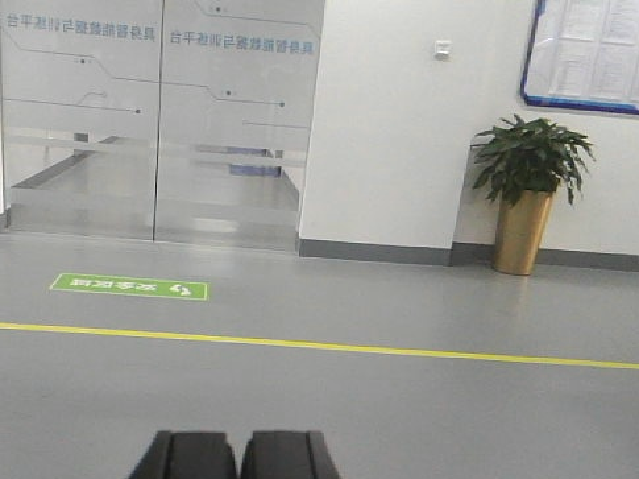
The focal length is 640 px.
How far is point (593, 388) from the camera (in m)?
2.452
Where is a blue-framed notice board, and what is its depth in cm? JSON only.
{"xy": [597, 53], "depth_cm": 394.3}
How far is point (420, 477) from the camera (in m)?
1.814
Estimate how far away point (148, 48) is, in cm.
370.7
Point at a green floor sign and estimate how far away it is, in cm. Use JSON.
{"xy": [127, 288], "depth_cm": 312.1}
